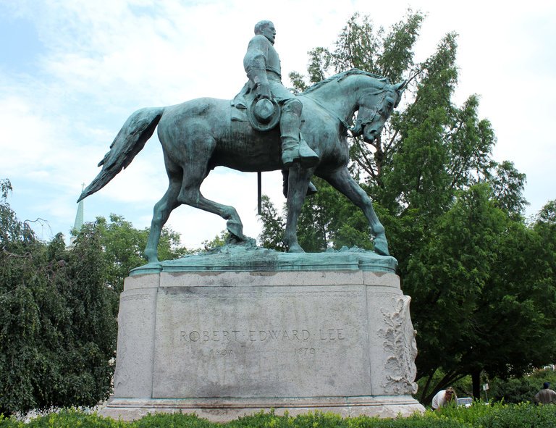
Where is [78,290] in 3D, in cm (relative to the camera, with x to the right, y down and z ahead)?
(-679, 261, 2148)

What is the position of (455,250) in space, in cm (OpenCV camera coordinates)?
(548, 114, 1953)

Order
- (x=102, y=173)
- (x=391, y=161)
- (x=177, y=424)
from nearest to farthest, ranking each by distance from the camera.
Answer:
1. (x=177, y=424)
2. (x=102, y=173)
3. (x=391, y=161)

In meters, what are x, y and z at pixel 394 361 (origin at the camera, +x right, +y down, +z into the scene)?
(1.43, 1.80, 7.71)

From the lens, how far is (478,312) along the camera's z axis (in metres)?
21.5

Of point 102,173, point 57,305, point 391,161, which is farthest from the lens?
point 391,161

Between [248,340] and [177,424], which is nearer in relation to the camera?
[177,424]

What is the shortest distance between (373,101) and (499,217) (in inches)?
490

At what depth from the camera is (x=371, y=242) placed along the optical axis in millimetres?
19219

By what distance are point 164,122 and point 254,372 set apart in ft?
12.5

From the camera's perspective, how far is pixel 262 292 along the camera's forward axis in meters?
7.89

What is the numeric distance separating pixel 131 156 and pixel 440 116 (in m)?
15.7

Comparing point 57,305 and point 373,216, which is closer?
point 373,216

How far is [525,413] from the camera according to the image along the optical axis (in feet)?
26.4

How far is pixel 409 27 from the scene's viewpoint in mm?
28266

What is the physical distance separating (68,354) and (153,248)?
1294cm

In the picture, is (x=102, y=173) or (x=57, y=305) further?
(x=57, y=305)

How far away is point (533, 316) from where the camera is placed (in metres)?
19.1

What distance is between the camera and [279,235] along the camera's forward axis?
23750 mm

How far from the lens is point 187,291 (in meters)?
7.95

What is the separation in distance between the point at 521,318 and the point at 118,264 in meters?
25.3

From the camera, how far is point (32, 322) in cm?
1794

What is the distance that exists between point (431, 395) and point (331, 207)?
310 inches
